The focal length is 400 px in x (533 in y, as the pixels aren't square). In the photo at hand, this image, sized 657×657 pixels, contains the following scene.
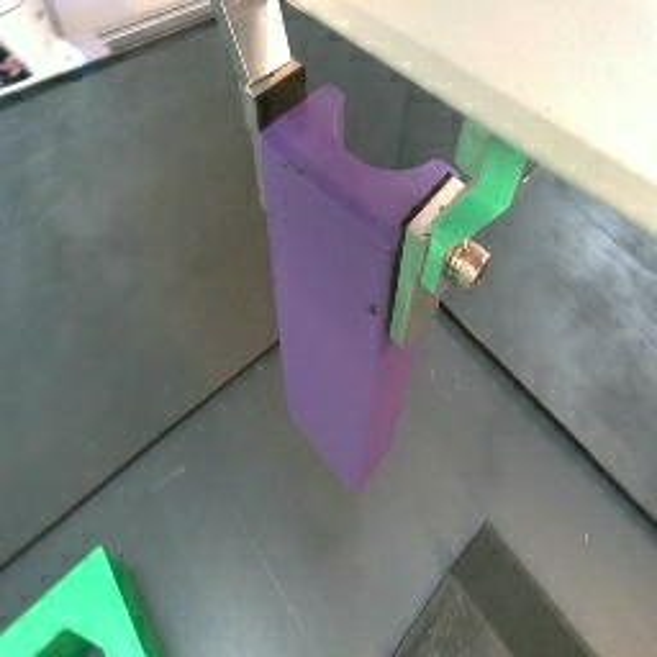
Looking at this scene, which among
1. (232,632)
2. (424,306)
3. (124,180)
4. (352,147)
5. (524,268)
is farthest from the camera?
(352,147)

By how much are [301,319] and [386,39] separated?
0.103 meters

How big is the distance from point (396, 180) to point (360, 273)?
2.4cm

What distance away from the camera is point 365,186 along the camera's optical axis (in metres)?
0.121

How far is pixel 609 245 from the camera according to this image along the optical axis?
339 millimetres

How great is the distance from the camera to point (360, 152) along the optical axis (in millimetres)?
413

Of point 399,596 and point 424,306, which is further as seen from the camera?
point 399,596

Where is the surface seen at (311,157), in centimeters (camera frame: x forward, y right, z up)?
(12.8, -0.3, 4.1)

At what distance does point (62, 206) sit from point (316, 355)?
22.7 cm

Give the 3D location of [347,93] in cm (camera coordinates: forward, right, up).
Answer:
(40.1, 2.7, 17.7)

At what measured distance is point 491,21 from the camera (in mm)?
68

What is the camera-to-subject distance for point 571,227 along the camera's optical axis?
0.355m

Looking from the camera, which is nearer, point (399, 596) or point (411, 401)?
point (399, 596)

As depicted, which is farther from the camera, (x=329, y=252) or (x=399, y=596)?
(x=399, y=596)

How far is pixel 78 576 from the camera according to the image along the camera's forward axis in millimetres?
242

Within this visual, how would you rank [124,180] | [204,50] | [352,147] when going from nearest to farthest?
[124,180] < [204,50] < [352,147]

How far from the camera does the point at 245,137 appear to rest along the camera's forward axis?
351mm

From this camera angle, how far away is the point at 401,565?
0.987ft

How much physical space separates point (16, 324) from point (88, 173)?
0.095 m

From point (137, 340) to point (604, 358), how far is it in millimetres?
387

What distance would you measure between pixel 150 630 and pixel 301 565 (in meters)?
0.107

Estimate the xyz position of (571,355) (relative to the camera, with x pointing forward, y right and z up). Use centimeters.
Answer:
(34.9, 22.0, -1.8)

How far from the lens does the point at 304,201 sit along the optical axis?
0.428ft
